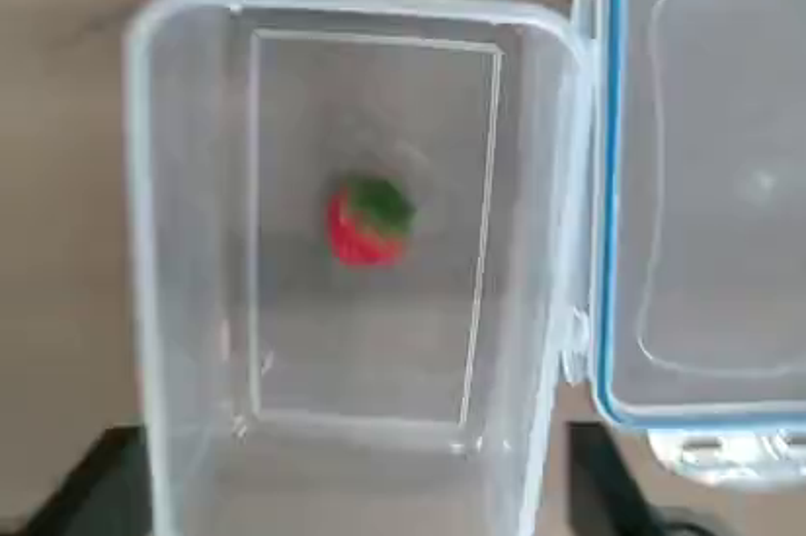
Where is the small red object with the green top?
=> inside the clear plastic container
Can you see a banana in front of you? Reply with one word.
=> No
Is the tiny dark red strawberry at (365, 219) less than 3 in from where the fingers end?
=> No.
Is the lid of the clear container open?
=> Yes, the lid is open.
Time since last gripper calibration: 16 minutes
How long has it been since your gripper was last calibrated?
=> It has been 16 minutes since my gripper was last calibrated.
